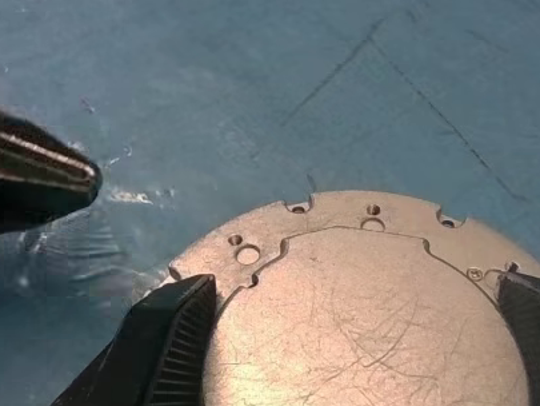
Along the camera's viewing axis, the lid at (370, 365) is 8.7 centimetres out.
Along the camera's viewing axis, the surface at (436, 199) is 15.6 centimetres out.
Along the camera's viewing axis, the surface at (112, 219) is 15.4 centimetres out.
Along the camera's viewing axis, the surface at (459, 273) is 9.9 centimetres out.
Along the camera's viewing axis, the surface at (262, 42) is 20.2 centimetres out.
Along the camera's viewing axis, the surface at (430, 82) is 18.8 centimetres out.
